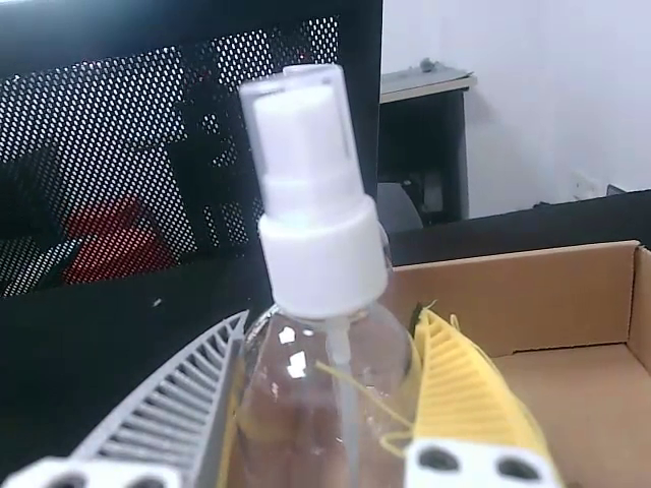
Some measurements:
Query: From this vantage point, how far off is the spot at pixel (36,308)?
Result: 0.35 m.
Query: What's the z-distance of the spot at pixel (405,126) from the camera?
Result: 1.42 m.
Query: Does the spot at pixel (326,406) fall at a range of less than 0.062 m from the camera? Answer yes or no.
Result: No.
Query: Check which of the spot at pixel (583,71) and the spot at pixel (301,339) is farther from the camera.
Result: The spot at pixel (583,71).
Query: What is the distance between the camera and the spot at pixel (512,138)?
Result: 1.52 m.
